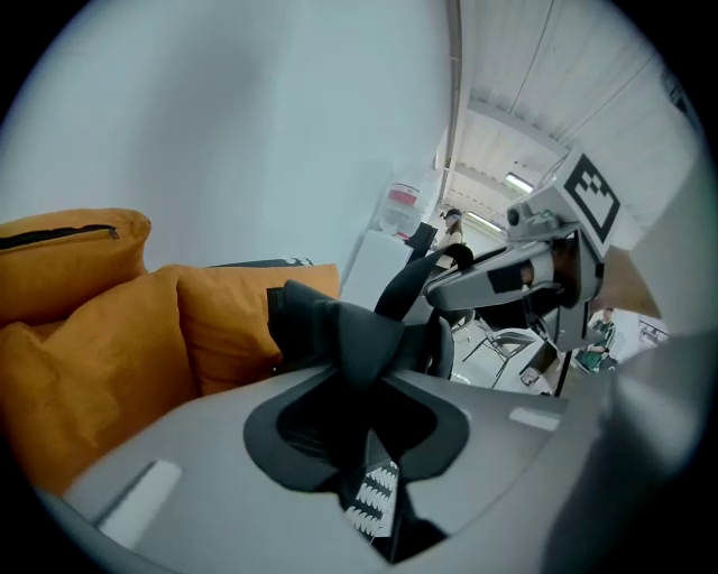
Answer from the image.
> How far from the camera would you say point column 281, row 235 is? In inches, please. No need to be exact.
about 20 in
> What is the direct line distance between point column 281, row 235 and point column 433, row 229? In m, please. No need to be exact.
about 1.10 m
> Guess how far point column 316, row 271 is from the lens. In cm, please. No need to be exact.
about 54 cm
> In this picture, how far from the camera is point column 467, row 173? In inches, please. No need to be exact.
about 115 in
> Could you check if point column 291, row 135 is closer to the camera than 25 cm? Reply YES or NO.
NO
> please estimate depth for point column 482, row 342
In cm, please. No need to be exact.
about 171 cm
